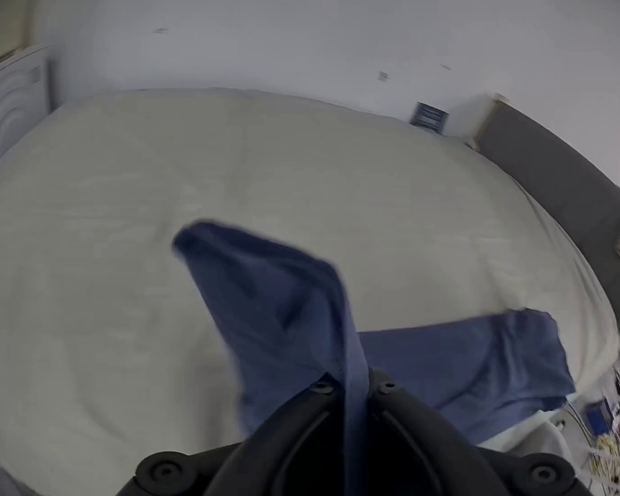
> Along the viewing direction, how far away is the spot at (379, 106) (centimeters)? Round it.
104
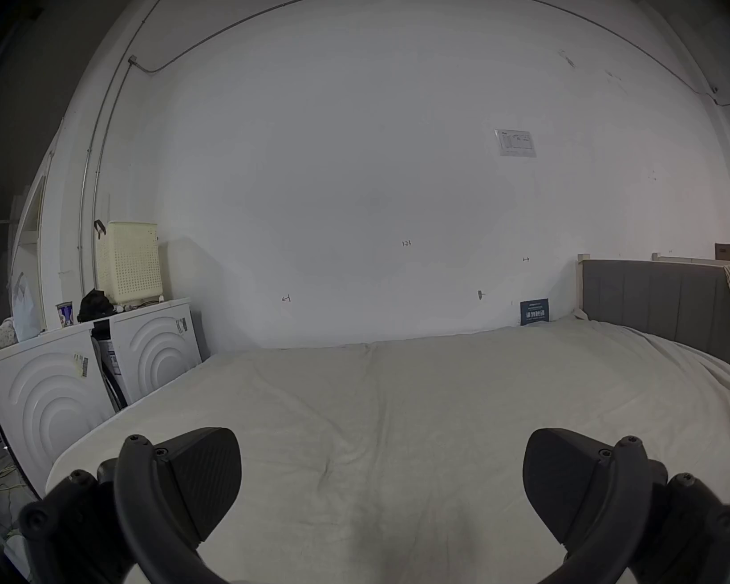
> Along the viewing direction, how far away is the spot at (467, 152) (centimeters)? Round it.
110
